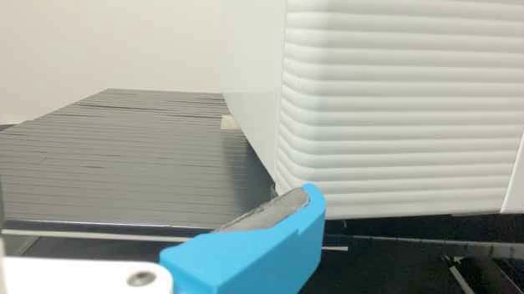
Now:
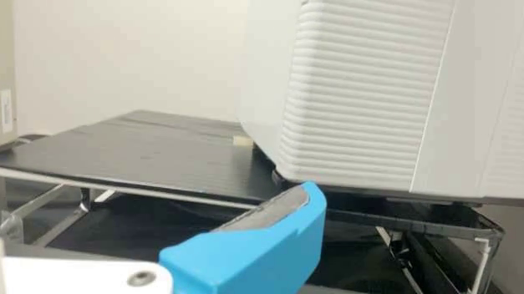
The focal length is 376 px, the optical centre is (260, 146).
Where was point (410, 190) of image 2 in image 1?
[502, 209]
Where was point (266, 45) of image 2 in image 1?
out of view
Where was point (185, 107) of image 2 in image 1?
[165, 80]
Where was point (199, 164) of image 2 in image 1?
[171, 168]
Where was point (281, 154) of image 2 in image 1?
[281, 171]
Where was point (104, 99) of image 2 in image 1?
[68, 80]
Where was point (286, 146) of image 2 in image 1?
[289, 161]
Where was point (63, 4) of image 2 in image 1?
out of view
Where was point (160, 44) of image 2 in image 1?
[125, 7]
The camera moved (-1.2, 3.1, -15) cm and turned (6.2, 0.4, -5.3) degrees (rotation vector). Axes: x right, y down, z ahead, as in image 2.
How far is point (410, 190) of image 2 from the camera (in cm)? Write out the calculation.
Same point in image 1: (502, 209)
Lens distortion: small
Without the rotation = (502, 209) rotated by (-6.2, -0.4, 5.3) degrees = (496, 274)
Shift in x = 496 - 410 = 86 px
Pixels from centre = 496 - 260 = 236 px
Depth = (focal length * move right - pixels from centre * move ahead) / shift = (376 * (-1.2) - 236 * (-15)) / 86 = (-451.2 - (-3540)) / 86 = 3088.8 / 86 = 35.9 cm
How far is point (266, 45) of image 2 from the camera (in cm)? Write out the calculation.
Same point in image 1: out of view, so can't triangulate
Depth by eye ~ 49.2 cm
